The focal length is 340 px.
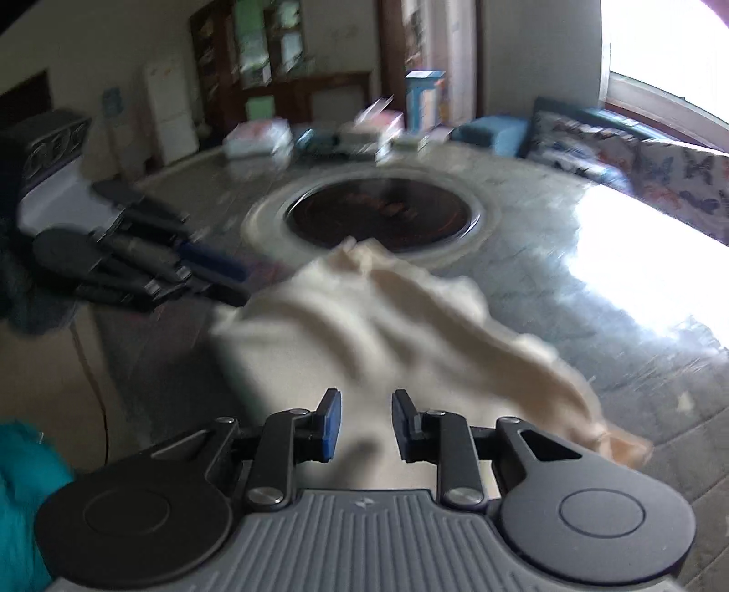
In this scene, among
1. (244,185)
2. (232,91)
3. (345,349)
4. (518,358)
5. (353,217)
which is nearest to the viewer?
(518,358)

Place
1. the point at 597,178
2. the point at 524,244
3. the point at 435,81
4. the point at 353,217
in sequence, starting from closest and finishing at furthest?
the point at 524,244 < the point at 353,217 < the point at 597,178 < the point at 435,81

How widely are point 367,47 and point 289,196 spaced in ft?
8.22

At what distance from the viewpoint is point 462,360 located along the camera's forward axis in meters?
0.20

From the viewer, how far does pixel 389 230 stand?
0.37m

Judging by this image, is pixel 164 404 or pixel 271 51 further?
pixel 271 51

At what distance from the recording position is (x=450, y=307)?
0.735 ft

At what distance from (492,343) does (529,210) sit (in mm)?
280

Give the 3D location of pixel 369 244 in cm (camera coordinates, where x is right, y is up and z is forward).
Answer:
(0.4, 7.3, 34.4)

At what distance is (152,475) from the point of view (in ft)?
0.17

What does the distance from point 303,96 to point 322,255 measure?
2516 millimetres

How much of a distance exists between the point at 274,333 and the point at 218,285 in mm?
50

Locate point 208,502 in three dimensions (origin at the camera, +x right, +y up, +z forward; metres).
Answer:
(-0.028, -0.034, 0.049)

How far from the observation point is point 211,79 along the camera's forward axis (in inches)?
132.26

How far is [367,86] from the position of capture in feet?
7.39

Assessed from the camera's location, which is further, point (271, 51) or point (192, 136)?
point (192, 136)

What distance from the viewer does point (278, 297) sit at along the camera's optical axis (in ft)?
0.78

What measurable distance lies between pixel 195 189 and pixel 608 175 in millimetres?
1731

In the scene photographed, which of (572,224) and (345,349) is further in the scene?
(572,224)

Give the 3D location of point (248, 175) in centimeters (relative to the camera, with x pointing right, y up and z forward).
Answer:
(-21.8, 25.9, 55.9)

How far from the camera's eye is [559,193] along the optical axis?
43.7 cm

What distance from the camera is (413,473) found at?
5.81 inches

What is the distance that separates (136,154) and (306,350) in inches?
189.42
